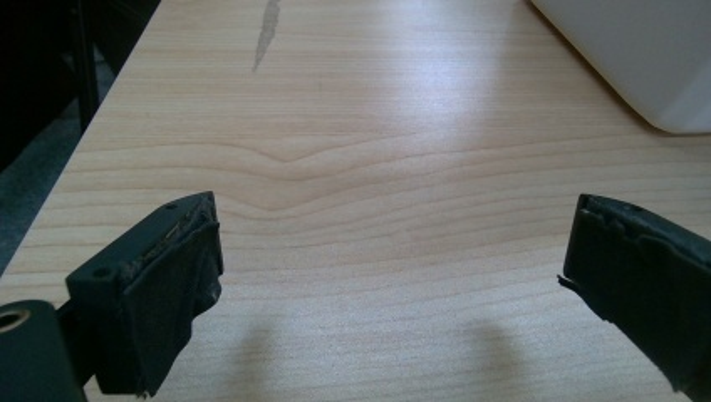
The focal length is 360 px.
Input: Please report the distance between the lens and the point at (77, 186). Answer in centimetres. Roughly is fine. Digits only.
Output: 14
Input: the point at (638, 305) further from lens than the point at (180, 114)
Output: Nope
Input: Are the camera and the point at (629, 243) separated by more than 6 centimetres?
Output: Yep
